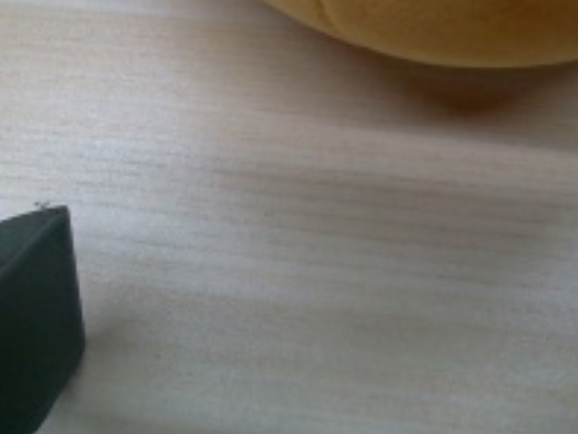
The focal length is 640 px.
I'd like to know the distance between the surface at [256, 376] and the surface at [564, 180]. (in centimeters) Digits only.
6.3
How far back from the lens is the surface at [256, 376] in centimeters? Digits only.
10.0
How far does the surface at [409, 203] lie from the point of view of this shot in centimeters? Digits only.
11.1
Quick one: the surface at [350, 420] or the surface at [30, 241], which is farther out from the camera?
surface at [350, 420]
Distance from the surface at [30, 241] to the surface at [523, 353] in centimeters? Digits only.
7.3
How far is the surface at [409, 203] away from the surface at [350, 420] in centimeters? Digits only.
3.8
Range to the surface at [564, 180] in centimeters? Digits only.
11.1
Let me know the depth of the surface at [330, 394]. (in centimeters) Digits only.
9.8
